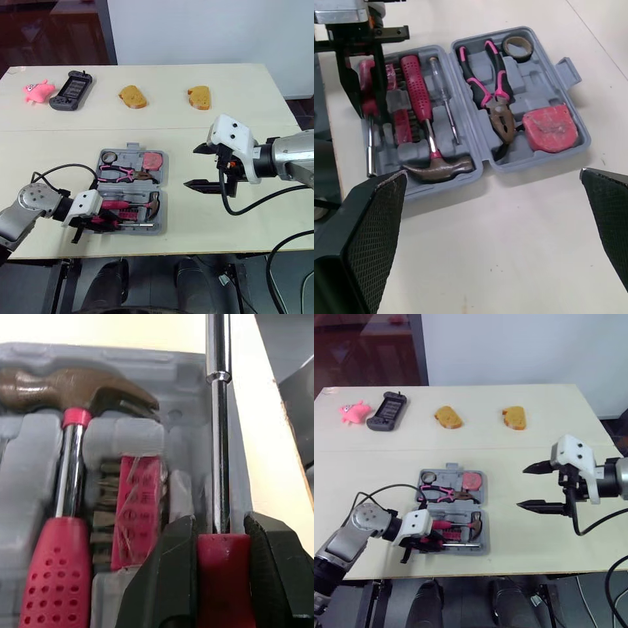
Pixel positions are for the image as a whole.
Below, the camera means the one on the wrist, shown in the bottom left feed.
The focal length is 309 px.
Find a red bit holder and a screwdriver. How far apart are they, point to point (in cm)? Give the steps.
Red bit holder: at (134, 508), depth ≈ 12.1 cm
Screwdriver: at (219, 430), depth ≈ 10.5 cm
Offset in the image plane ≈ 4.2 cm
Depth offset = 12.1 − 10.5 = 1.6 cm
Straight-line distance = √(offset in the image plane² + depth offset²) = √(4.2² + 1.6²) = 4.5 cm
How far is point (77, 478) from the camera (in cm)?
12.7
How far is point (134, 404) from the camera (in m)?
0.15
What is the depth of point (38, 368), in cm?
14.7
